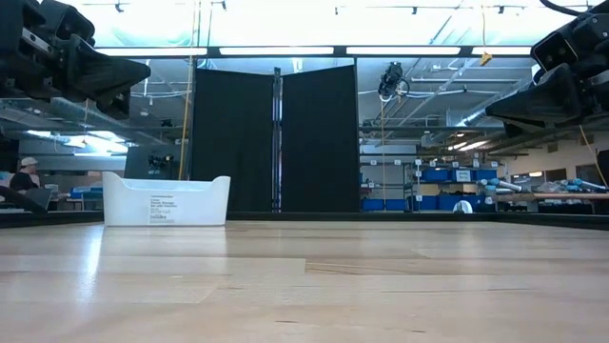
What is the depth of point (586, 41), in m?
0.335
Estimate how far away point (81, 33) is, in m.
0.394
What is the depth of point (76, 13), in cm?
37.9
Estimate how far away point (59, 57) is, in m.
0.336
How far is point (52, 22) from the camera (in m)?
0.359
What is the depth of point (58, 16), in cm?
36.0
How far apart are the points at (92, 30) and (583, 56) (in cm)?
59.2
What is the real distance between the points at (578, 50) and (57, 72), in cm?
57.7
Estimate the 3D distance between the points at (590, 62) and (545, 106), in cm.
6.5
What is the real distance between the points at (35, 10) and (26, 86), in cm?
9.7
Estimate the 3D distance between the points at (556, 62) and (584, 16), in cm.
5.1
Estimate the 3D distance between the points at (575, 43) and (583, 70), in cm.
4.0
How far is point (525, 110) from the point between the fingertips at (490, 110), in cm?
3.4
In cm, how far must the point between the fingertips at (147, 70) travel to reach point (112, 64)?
3.6
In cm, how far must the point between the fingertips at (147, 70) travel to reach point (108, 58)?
4.0
